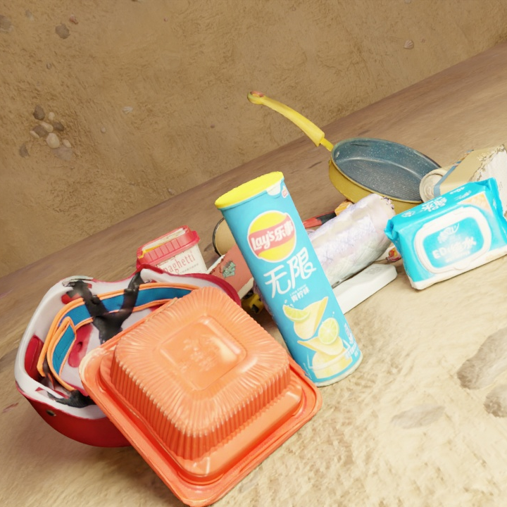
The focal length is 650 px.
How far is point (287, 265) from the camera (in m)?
0.61
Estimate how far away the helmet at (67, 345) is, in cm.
72.1
